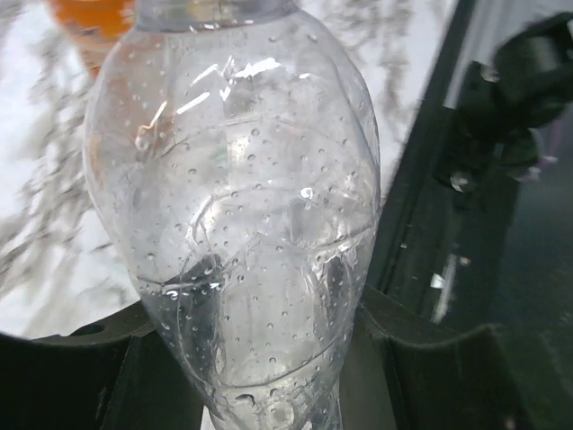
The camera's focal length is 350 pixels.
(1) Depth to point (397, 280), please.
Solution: 15.2 in
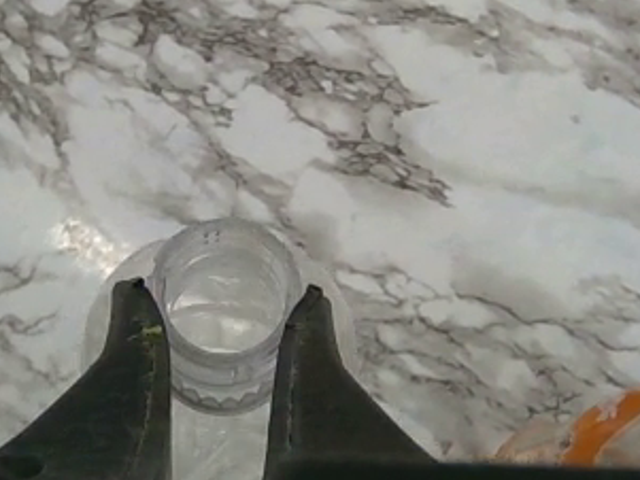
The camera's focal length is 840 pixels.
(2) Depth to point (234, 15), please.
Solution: 18.2 in
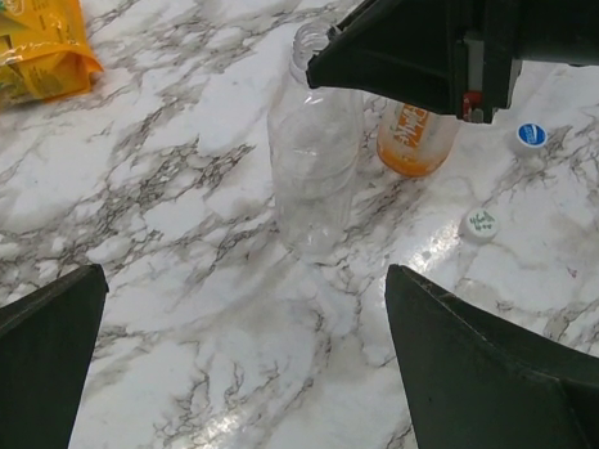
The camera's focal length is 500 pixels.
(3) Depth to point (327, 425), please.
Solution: 15.0 in
